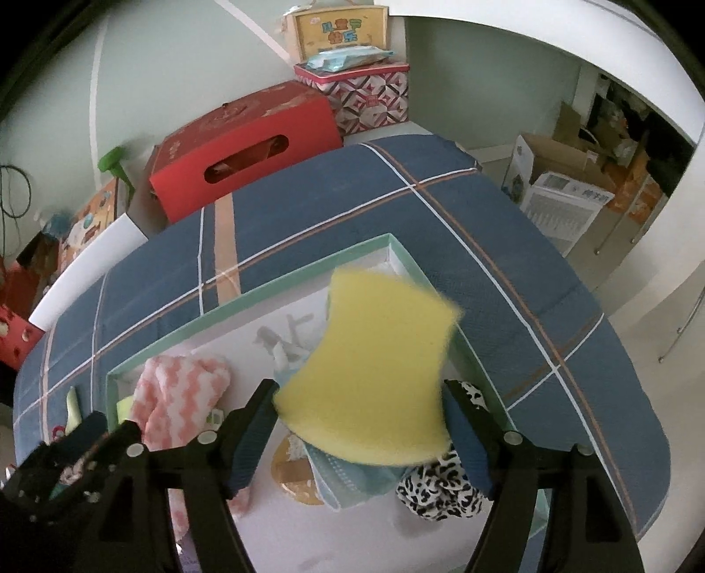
Q1. What's the camera's distance to the spot at (x=531, y=396)? Tell me briefly.
A1. Depth: 15.5 centimetres.

Q2. Can you tell me which is farther away, the spot at (x=172, y=359) or the spot at (x=166, y=411)? Answer in a sentence.
A2. The spot at (x=172, y=359) is farther.

Q3. Looking at this photo, what's the depth of the spot at (x=242, y=149)? Tell me briefly.
A3. Somewhere near 35.5 centimetres.

